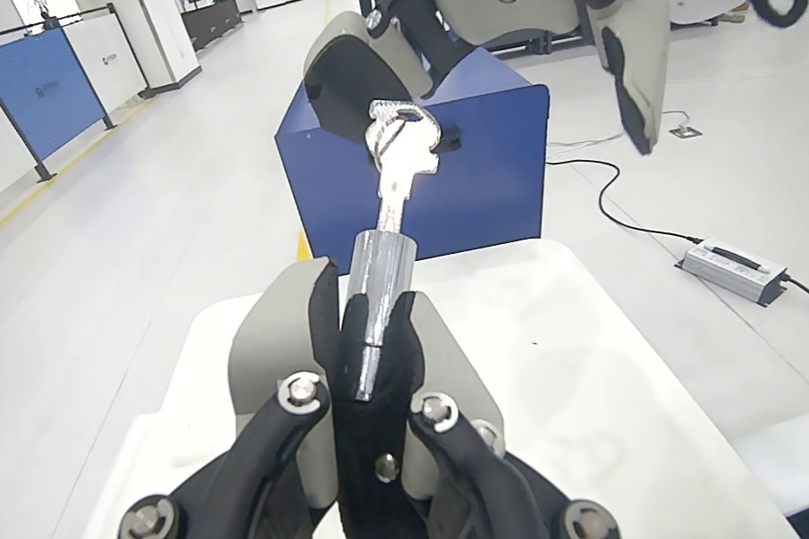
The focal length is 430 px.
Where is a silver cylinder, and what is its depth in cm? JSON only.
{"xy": [381, 256], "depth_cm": 12.3}
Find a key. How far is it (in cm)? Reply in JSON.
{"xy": [400, 138], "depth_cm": 13.8}
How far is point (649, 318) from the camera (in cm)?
130.6
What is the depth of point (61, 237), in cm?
271.2
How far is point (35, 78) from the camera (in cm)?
383.6
